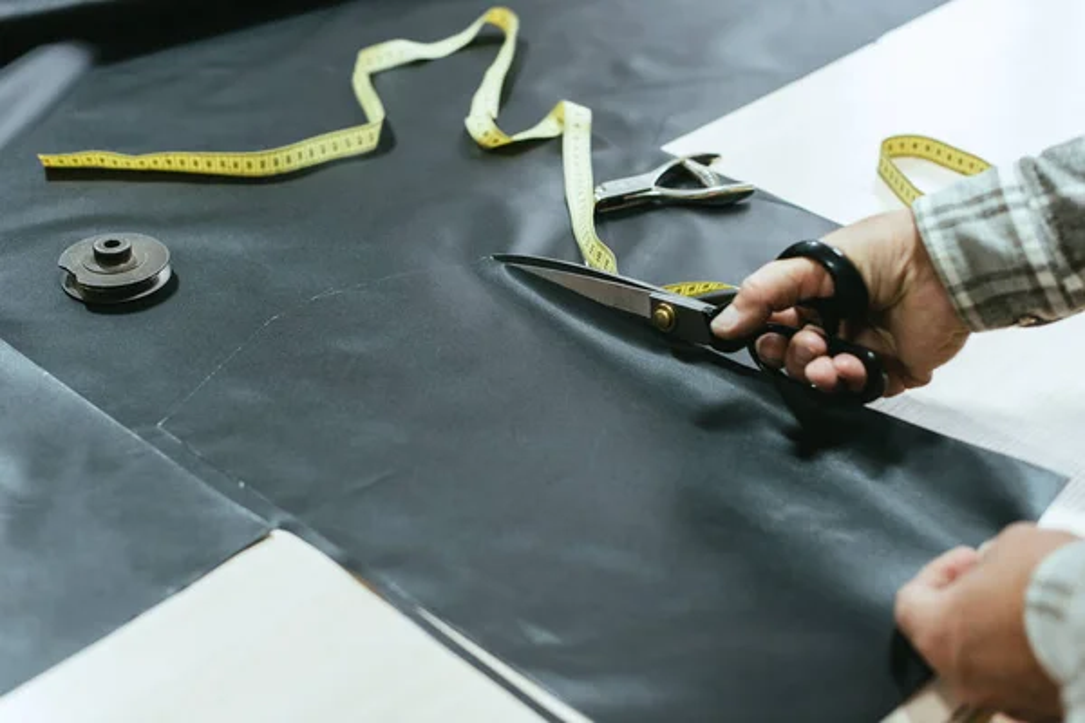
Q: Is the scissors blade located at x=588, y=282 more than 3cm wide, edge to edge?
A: no
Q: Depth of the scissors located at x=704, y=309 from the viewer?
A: 115.2cm
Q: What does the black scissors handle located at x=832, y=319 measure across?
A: 9.8cm
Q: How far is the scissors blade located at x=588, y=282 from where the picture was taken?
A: 121.0cm
